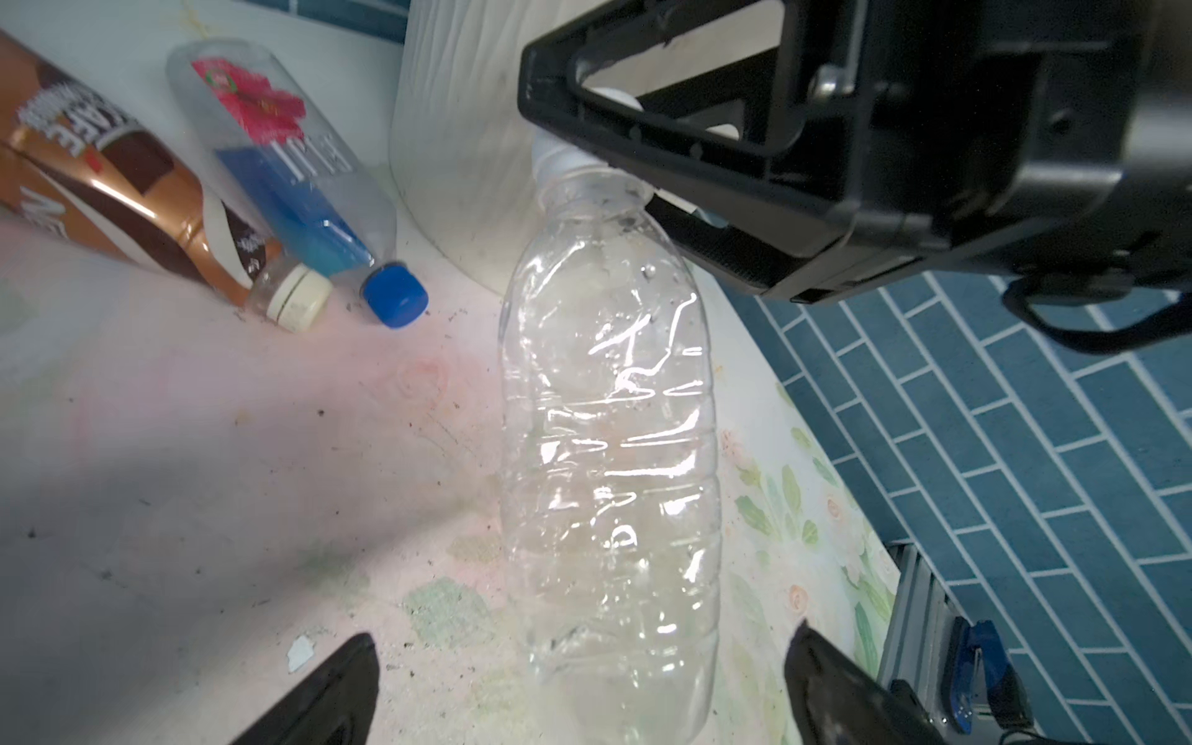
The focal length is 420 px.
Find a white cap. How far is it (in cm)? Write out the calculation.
Pixel: (303, 290)
Edges: (282, 327), (315, 272)
Size in pixels = √((315 - 282)² + (327 - 272)²) = 64 px
Physical size ≈ 3.1 cm
Depth = focal length × physical size / size in pixels = 420 × 3.1 / 64 = 20.3 cm
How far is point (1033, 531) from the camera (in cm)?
47.9
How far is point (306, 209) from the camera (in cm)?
21.2
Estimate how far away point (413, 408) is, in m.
0.254
